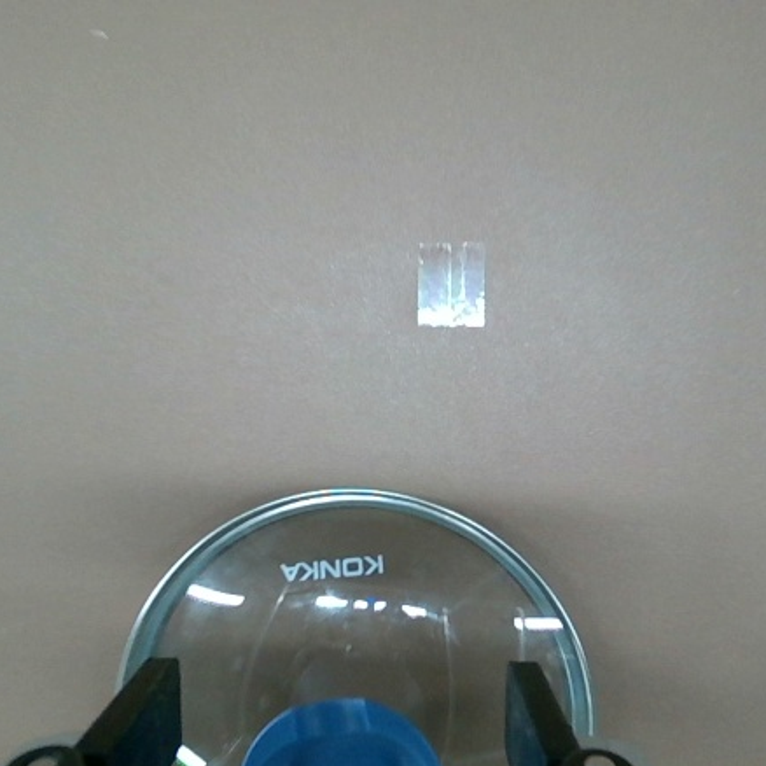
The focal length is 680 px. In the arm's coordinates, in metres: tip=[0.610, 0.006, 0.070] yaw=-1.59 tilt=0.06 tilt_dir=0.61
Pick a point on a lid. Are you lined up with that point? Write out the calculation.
Lid: at (375, 595)
Spot straight below the gripper: (367, 590)
Offset right in the picture ≈ 0.003 m
Offset up in the picture ≈ -0.002 m
Picture right, in the arm's axes = (cos(yaw), sin(yaw)) = (cos(-1.59), sin(-1.59)) = (-0.019, -1.000)
Picture up, in the arm's axes = (-sin(yaw), cos(yaw)) = (1.000, -0.019)
Move = offset right × picture right + offset up × picture up = 0.003 × (-0.019, -1.000) + (-0.002) × (1.000, -0.019) = (-0.002, -0.003) m
New position = tip + move = (0.610, 0.006) + (-0.002, -0.003) = (0.608, 0.003) m
Distance to move = √((-0.002)² + (-0.003)²) = 0.004 m
Lined up (within 0.02 m)? 0.004 < 0.02, so yes
